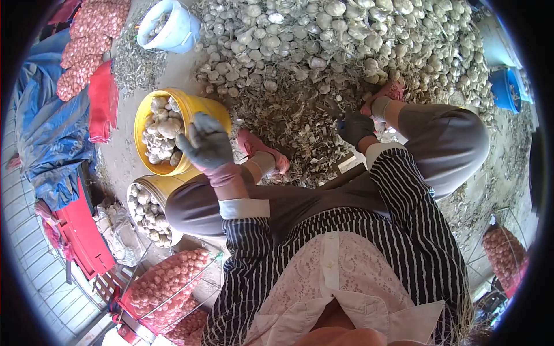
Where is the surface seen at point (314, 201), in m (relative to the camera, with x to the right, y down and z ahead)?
(0.105, 0.077, 0.439)

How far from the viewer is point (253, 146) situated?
66.6 cm

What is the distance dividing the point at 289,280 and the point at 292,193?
11.32 inches

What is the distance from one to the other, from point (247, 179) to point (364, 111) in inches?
18.99

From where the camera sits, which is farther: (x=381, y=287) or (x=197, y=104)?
(x=197, y=104)

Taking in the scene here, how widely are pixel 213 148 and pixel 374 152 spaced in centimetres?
35.7

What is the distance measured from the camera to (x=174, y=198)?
1.289 feet

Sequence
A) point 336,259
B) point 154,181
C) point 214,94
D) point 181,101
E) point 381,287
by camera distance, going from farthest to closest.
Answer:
point 214,94, point 154,181, point 181,101, point 336,259, point 381,287

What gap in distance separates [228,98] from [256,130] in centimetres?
20.5

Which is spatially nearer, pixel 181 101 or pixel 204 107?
pixel 181 101

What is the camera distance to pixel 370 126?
0.437 metres

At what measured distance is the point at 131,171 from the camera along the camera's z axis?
40.06 inches

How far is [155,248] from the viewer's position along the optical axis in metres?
1.203

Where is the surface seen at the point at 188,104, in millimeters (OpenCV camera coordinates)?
(-252, -197, 453)

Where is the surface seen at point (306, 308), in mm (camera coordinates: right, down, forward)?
(37, 157, 154)

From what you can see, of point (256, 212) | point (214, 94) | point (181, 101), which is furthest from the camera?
point (214, 94)

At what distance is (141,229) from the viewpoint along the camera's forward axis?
1.805 ft

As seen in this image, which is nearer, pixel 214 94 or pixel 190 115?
pixel 190 115

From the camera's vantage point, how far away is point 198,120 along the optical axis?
1.207ft

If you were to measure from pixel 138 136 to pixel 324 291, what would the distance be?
72.4cm

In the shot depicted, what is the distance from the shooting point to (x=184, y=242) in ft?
3.558

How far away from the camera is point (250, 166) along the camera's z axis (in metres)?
0.608

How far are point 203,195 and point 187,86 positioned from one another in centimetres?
65.0
